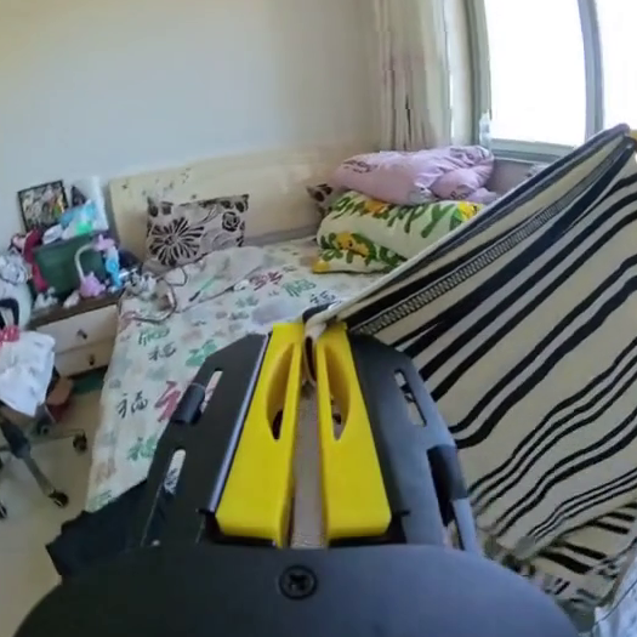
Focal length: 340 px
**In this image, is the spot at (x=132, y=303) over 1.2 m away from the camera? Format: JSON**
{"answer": true}

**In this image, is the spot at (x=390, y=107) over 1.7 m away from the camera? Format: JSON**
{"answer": true}

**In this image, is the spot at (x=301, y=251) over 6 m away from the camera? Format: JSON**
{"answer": false}

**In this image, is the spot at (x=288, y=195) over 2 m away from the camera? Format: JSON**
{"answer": true}

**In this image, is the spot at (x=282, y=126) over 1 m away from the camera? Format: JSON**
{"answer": true}

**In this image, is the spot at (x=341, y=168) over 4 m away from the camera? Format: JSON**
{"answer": false}

